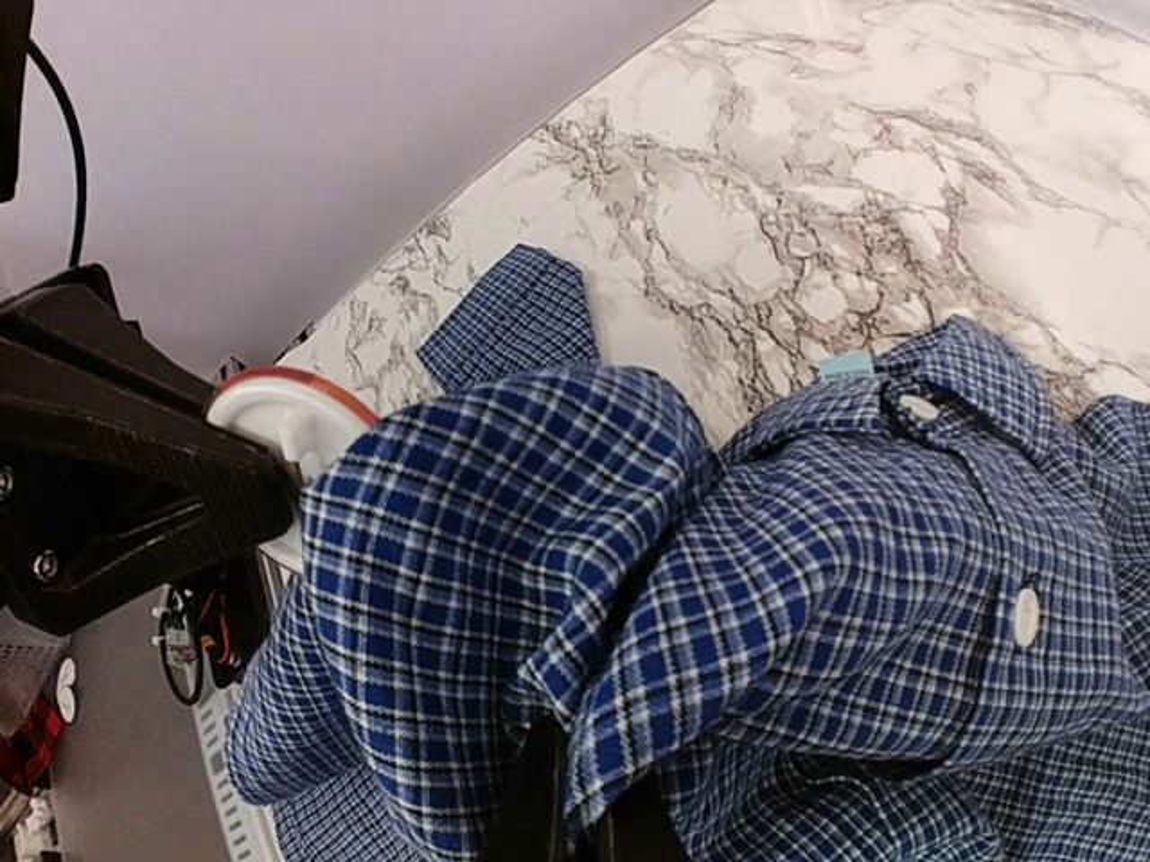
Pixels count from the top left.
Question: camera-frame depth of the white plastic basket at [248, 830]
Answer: Estimated at 31.2 cm.

